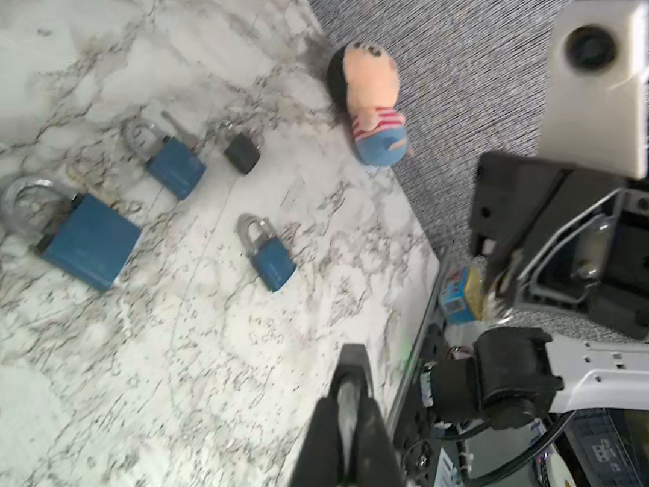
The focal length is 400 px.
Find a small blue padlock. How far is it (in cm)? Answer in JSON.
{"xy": [273, 258], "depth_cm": 35.5}
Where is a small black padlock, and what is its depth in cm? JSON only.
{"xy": [241, 152], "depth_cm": 38.0}
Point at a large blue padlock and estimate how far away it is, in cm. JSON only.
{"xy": [91, 242], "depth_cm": 23.5}
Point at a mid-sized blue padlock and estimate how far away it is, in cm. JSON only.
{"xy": [175, 167], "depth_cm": 30.6}
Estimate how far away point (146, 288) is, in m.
0.268
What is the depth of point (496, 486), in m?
0.556
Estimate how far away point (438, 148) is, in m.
0.720
